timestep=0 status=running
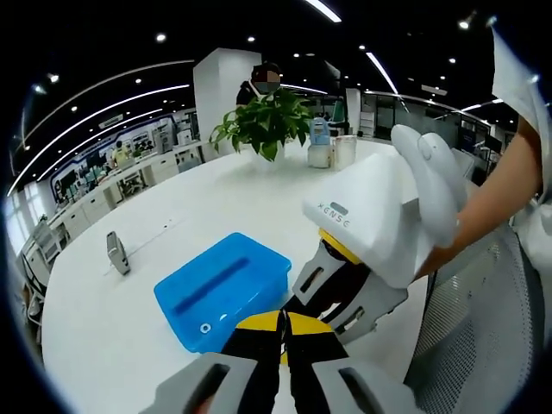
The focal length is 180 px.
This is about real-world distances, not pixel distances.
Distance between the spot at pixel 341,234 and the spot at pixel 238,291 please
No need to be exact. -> Taking depth into account, the spot at pixel 341,234 and the spot at pixel 238,291 are 23 centimeters apart.
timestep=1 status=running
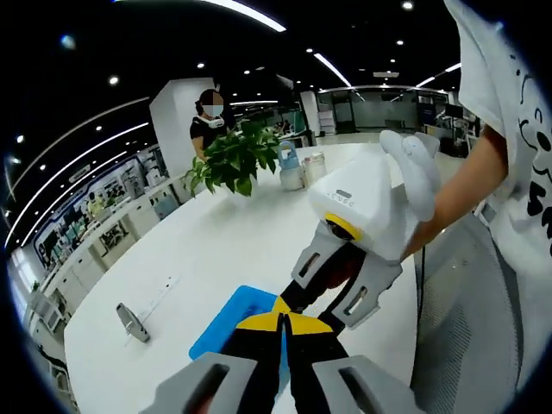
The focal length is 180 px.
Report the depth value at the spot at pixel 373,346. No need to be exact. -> In this image, the depth of the spot at pixel 373,346 is roughly 21 centimeters.
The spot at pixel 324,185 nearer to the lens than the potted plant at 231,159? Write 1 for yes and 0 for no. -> 1
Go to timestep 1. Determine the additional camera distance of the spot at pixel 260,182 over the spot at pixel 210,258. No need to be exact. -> The spot at pixel 260,182 sits deeper in the scene than the spot at pixel 210,258, by 48 centimeters.
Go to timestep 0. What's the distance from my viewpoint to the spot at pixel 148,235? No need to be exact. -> The depth of the spot at pixel 148,235 is 40 centimeters.
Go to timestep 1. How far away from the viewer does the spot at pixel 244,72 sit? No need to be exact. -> The photo places the spot at pixel 244,72 at a depth of 276 centimeters.
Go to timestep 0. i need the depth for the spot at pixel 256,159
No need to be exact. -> Measured from the camera, the spot at pixel 256,159 is 73 centimeters away.
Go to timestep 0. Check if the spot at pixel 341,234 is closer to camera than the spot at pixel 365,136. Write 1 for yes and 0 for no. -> 1
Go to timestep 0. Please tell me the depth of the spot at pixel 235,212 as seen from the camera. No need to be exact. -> The spot at pixel 235,212 has a depth from the camera of 46 centimeters.
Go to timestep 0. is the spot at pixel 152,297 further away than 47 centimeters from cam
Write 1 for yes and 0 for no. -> 0
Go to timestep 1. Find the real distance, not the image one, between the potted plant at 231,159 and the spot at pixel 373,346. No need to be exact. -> The real-world distance between the potted plant at 231,159 and the spot at pixel 373,346 is approximately 62 centimeters.
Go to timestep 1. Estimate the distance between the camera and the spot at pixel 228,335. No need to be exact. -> The camera is separated from the spot at pixel 228,335 by 27 centimeters.
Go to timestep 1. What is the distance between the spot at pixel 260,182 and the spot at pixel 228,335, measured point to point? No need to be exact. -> Straight-line distance, the spot at pixel 260,182 to the spot at pixel 228,335: 82 centimeters.
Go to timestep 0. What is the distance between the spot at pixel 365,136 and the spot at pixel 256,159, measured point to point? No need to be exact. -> From the spot at pixel 365,136 to the spot at pixel 256,159 it is 608 centimeters.
